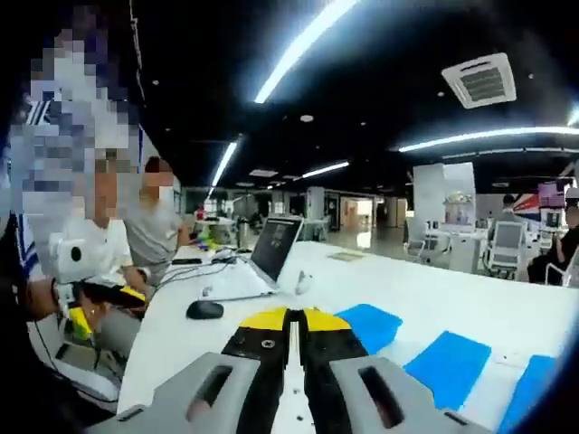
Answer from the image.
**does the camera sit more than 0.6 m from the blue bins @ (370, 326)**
No

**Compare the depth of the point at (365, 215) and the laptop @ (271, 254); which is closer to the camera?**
It's the laptop @ (271, 254).

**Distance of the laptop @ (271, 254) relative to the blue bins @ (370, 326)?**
Looks like 0.45 m.

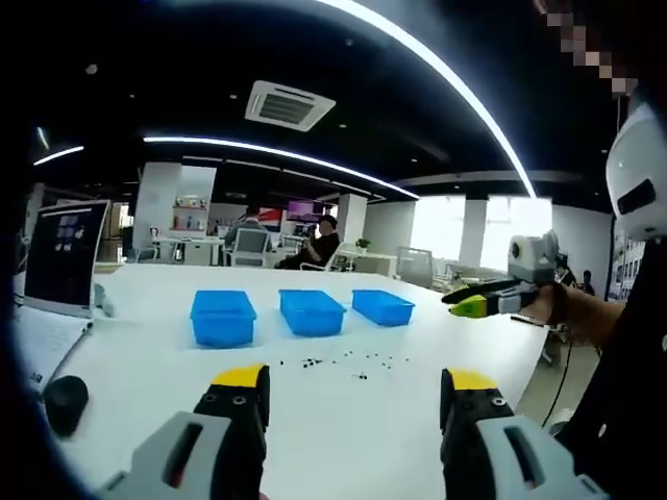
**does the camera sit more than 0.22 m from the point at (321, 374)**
Yes

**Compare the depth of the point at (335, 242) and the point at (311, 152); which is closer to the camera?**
It's the point at (335, 242).

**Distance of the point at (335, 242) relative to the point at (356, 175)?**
Looks like 2.42 m.

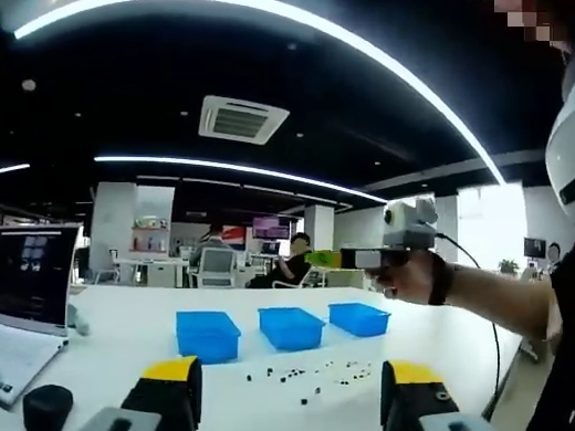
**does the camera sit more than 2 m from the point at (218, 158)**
Yes

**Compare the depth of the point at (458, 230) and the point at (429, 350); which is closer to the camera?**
It's the point at (429, 350).

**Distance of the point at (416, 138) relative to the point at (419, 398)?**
Looks like 3.47 m.

